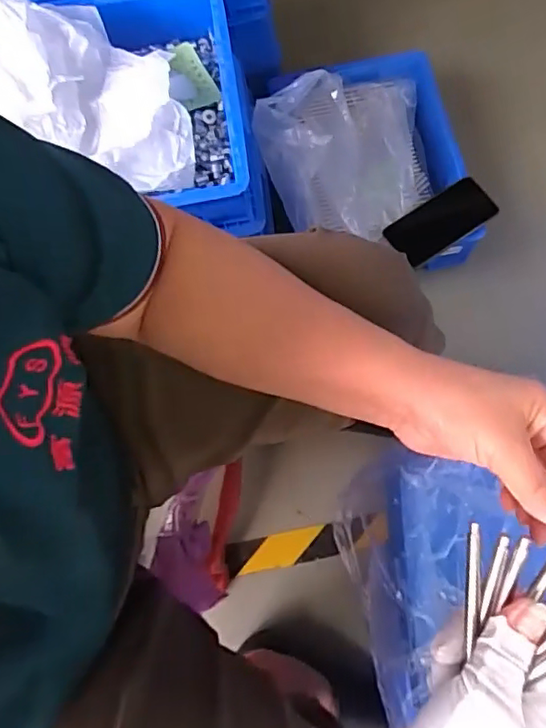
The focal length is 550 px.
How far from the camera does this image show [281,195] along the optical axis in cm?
71.6

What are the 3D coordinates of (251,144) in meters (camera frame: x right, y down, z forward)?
(-0.023, -0.289, 0.688)

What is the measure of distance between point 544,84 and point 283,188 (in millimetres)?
1090

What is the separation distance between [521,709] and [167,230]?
0.328m

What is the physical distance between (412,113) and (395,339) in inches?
24.86

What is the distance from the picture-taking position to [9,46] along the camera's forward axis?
0.561 m

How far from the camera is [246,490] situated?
838 mm

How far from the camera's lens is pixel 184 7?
0.651 meters

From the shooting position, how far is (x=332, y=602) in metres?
0.828

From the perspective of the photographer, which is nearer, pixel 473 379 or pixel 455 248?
pixel 473 379

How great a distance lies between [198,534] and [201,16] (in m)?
0.619

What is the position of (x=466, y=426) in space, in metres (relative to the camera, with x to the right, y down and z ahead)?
(0.107, 0.031, 0.295)

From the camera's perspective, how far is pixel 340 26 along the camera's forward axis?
46.67 inches

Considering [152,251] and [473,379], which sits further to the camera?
[152,251]

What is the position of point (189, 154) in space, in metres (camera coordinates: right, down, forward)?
(-0.086, -0.234, 0.594)

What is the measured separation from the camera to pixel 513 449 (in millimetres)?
293

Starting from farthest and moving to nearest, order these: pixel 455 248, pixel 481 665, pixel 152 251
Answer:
pixel 455 248
pixel 152 251
pixel 481 665

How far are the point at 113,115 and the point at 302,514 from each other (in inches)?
22.53

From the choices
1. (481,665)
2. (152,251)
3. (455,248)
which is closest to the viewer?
(481,665)

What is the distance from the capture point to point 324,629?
0.815 meters

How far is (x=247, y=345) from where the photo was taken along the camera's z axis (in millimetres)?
354

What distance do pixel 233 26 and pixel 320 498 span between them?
2.264 ft
